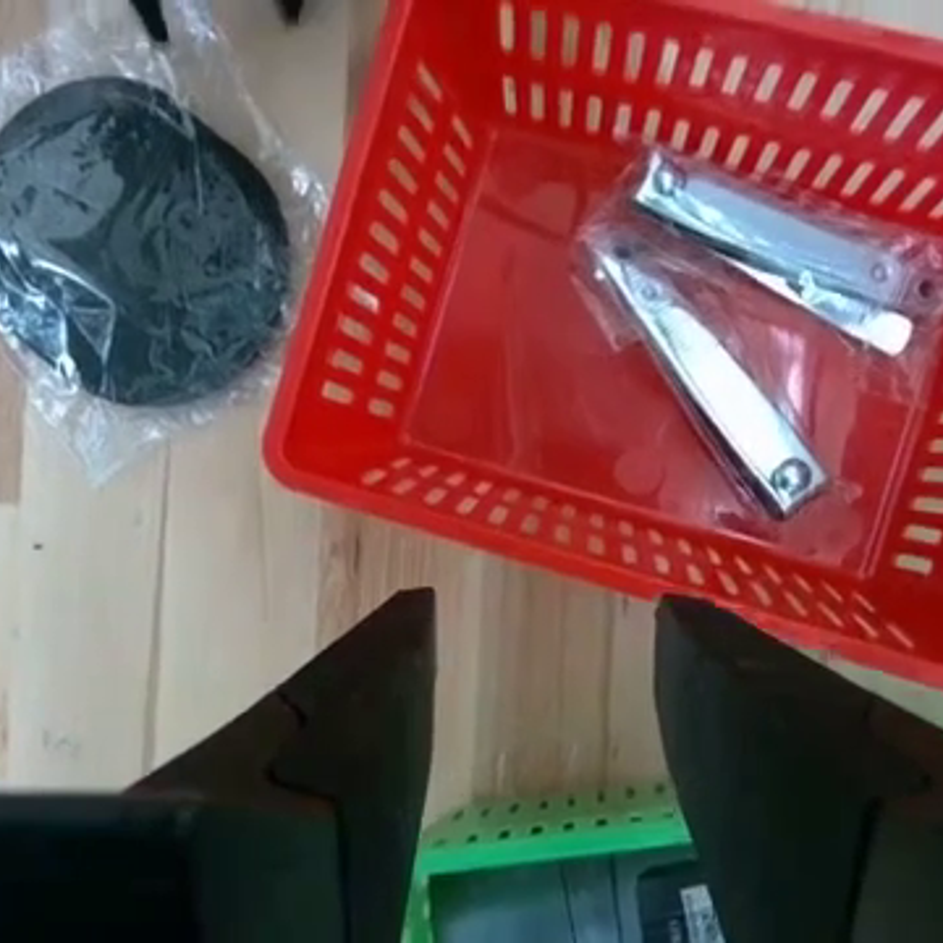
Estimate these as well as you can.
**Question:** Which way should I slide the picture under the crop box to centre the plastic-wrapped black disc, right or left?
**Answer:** Right

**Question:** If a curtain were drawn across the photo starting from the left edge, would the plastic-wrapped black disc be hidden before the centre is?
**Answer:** Yes

